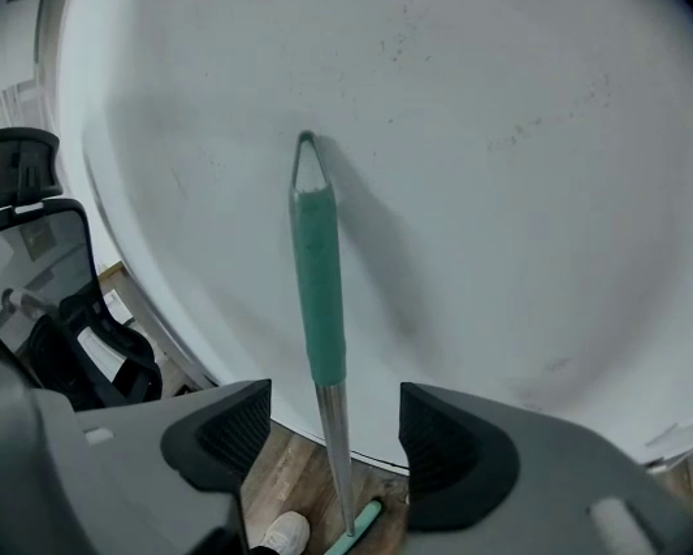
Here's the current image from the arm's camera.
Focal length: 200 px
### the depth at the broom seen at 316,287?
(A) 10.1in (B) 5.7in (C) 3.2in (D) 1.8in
C

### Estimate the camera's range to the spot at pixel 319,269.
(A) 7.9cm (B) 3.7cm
A

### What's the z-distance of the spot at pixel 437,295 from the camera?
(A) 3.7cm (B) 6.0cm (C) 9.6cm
C

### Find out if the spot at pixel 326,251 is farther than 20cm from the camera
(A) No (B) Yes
A

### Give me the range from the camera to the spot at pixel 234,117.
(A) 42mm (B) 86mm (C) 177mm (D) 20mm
B

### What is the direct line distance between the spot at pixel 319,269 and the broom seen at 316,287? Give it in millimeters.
8mm.

